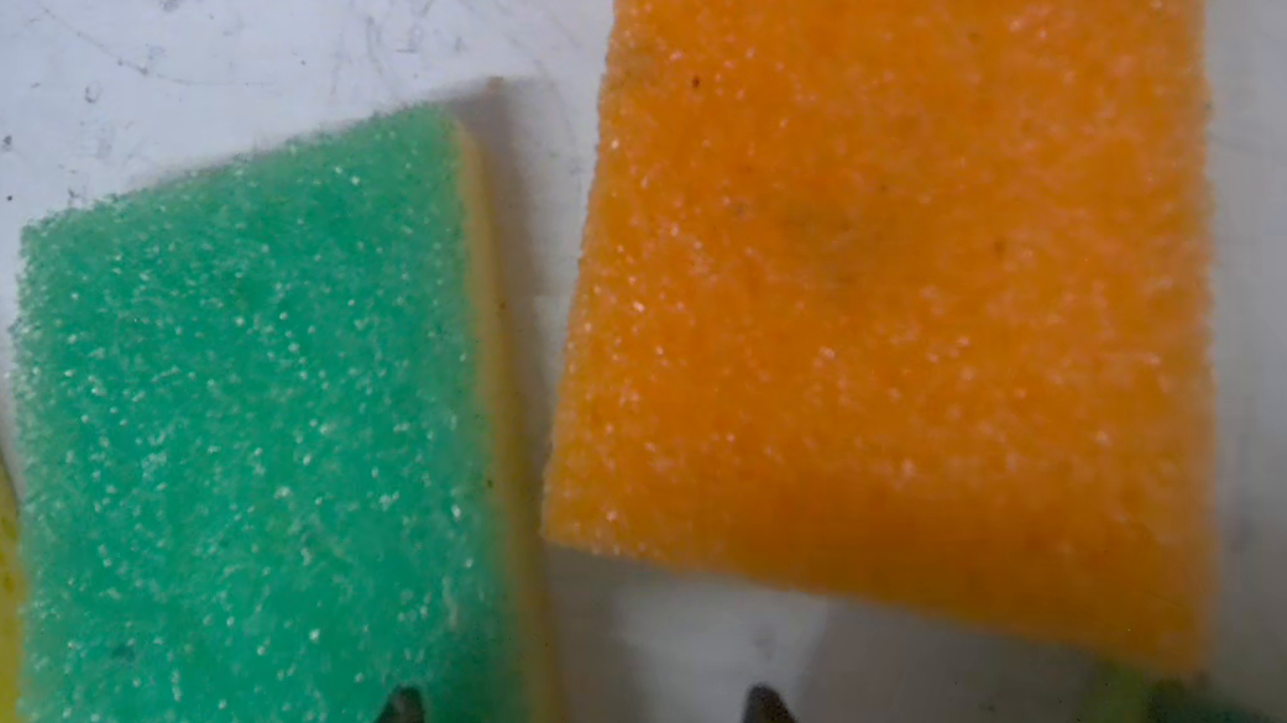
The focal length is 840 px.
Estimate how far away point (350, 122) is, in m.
0.14
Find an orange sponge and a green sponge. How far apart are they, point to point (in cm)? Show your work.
Orange sponge: at (893, 141), depth ≈ 9.8 cm
Green sponge: at (251, 424), depth ≈ 11.3 cm
Offset across the image ≈ 8.8 cm
Depth offset = 11.3 − 9.8 = 1.5 cm
Distance = √(offset across the image² + depth offset²) = √(8.8² + 1.5²) = 8.9 cm
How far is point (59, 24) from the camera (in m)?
0.16
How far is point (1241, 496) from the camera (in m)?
0.10
